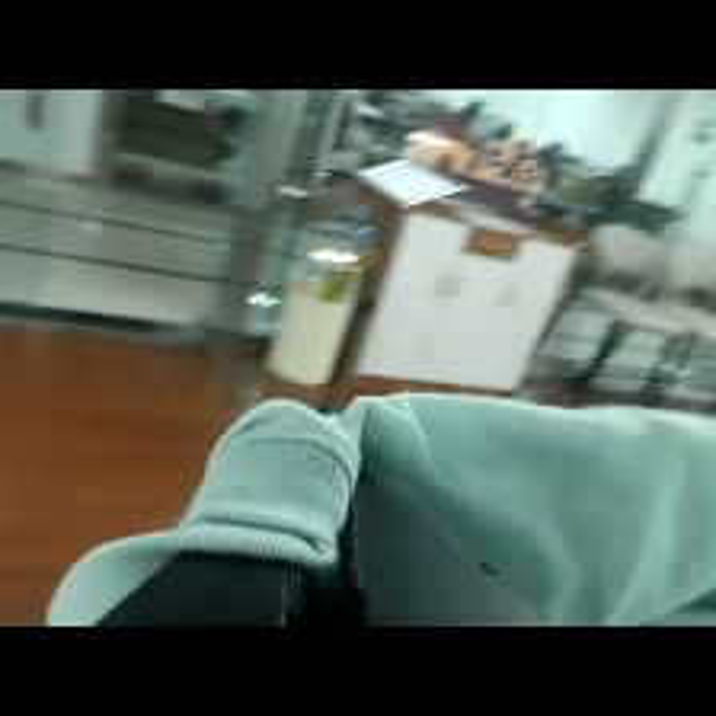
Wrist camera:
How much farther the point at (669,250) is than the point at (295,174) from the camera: 0.61m.
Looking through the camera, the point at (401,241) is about 2.36m away.
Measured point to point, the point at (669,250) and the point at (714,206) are 0.23m apart.
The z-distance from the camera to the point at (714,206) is 2.95m.
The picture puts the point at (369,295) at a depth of 2.41m.
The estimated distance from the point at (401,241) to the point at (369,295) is 0.19m.
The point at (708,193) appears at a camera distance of 2.92m.
